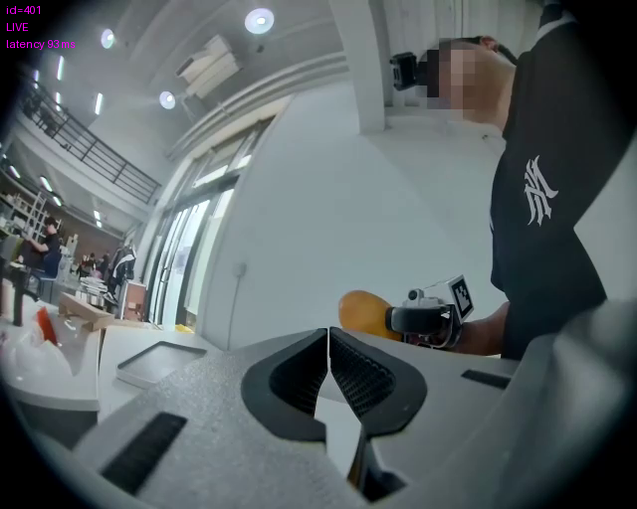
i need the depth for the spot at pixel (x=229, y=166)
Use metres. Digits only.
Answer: 2.20
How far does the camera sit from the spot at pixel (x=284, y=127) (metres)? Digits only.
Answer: 1.53
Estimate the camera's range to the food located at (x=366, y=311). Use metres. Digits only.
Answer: 0.16
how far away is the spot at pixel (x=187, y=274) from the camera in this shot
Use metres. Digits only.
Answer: 1.57
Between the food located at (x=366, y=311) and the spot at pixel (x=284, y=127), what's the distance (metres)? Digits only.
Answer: 2.21
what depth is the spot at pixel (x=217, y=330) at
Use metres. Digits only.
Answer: 0.85
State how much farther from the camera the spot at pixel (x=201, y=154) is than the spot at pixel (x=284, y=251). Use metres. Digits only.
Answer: 2.53
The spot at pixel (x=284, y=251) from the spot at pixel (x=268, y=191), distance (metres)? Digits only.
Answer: 0.59
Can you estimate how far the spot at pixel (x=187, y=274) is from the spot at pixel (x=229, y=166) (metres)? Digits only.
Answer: 1.94
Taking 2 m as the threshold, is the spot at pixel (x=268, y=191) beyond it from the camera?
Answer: no
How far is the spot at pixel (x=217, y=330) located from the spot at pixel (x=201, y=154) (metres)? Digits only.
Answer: 5.39
